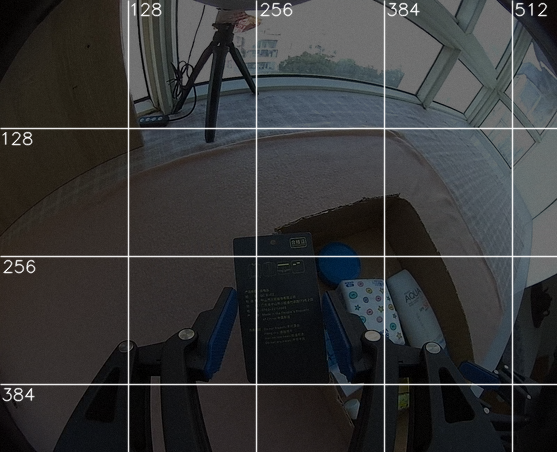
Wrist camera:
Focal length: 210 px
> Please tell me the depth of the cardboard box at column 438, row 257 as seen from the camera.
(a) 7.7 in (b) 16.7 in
a
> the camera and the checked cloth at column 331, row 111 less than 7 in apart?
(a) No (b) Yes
a
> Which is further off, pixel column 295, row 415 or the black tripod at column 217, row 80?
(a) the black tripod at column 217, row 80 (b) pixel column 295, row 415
a
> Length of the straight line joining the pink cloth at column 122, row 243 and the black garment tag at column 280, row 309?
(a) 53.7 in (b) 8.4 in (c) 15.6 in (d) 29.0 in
b
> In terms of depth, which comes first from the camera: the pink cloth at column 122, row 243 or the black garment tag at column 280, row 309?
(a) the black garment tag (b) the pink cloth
a
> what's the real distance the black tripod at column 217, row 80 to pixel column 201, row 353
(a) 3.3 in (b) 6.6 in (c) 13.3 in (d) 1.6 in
c
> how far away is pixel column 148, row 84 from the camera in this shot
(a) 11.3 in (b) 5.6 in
a
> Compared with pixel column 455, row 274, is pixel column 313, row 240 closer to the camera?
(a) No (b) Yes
b
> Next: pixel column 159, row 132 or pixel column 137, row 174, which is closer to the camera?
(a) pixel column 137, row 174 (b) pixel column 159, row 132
a
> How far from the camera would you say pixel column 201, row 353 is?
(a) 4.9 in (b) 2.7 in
b
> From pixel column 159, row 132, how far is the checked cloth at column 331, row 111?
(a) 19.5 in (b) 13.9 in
b
